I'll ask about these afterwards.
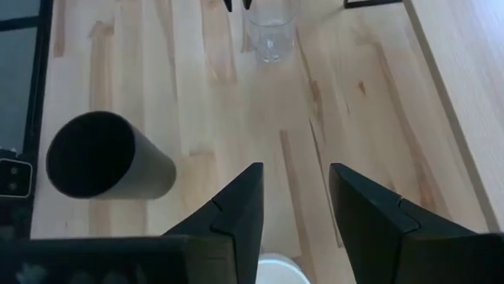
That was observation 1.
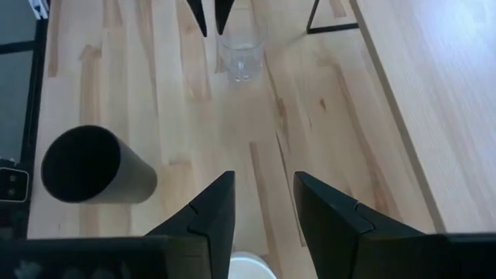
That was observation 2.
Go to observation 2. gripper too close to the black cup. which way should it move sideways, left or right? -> right
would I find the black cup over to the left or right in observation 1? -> left
